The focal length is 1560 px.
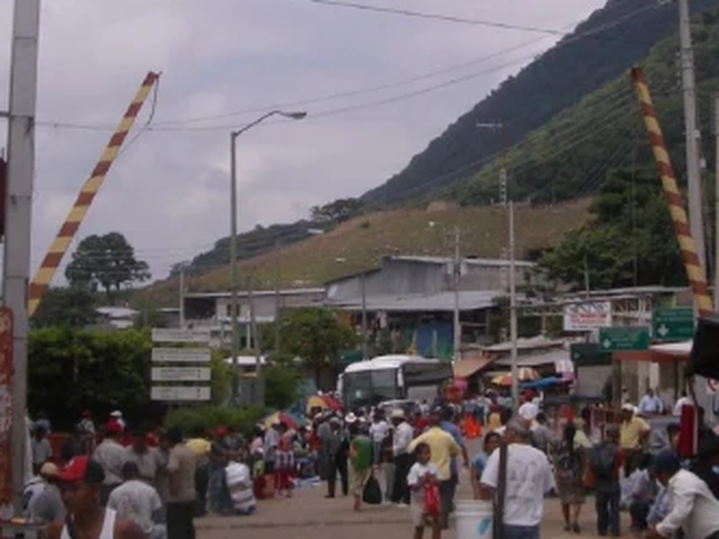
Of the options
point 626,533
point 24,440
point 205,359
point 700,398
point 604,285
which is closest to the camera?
point 24,440

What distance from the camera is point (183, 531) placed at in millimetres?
18777

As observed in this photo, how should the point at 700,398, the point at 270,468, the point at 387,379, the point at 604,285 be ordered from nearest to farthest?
the point at 700,398 → the point at 270,468 → the point at 387,379 → the point at 604,285

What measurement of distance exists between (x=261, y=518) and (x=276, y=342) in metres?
47.3

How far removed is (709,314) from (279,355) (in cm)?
5683

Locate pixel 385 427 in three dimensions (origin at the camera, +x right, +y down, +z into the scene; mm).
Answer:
(537, 3143, 31607)

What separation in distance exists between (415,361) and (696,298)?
44.0 meters

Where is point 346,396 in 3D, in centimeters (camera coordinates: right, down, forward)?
(-47, 480, 5995)

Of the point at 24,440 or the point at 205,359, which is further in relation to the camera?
the point at 205,359

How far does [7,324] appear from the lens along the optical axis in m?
14.8

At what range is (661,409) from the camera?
103 feet

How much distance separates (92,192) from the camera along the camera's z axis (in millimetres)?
17909

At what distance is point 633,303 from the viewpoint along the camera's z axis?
57.1 meters

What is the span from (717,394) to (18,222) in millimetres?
8935

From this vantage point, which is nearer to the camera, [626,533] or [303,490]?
[626,533]

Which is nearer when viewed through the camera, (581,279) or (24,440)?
(24,440)

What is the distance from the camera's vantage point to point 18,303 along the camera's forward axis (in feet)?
46.8

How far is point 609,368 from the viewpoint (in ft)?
151

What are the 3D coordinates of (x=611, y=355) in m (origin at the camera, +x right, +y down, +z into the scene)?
(6.62, 2.26, 40.88)

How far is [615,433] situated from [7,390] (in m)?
11.4

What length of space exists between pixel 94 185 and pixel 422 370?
43131mm

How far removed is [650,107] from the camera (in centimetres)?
1794

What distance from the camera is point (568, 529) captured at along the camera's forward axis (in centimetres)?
2293
